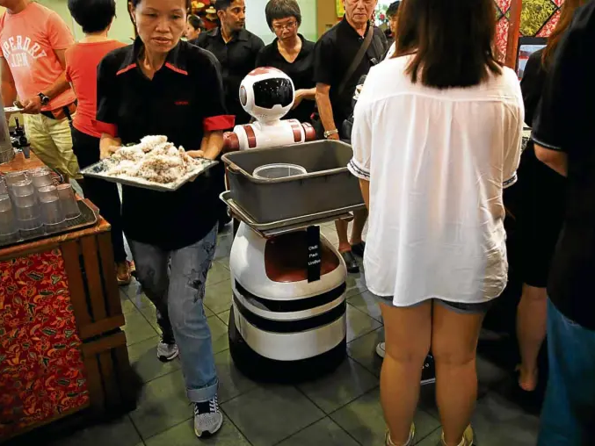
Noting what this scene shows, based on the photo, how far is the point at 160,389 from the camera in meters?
2.17

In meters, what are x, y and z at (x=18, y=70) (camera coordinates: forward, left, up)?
(2.99, 1.62, 0.89)

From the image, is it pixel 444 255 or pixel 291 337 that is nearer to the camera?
pixel 444 255

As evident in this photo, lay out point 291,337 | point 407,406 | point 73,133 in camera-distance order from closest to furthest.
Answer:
point 407,406
point 291,337
point 73,133

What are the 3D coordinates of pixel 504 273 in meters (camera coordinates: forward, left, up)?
(1.45, -0.58, -0.14)

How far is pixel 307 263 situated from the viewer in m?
2.09

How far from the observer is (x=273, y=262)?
212cm

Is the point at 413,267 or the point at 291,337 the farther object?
the point at 291,337

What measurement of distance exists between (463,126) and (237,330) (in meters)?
1.42

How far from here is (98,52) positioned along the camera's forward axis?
8.75ft

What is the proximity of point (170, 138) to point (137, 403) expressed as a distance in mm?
1086

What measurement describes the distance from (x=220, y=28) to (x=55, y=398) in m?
2.65

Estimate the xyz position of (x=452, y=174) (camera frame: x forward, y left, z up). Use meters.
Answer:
(1.33, -0.40, 0.13)

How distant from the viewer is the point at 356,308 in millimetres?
2768

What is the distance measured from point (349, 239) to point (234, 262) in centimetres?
162

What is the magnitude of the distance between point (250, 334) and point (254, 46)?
7.04ft

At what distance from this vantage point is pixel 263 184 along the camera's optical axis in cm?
175

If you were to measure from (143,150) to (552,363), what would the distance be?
133 cm

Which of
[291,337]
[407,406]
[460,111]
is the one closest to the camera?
[460,111]

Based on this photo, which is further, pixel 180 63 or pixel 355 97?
pixel 355 97

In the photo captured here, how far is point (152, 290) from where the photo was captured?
6.56 ft

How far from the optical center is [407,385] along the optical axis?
63.6 inches

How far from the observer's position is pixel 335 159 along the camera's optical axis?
2.20 meters
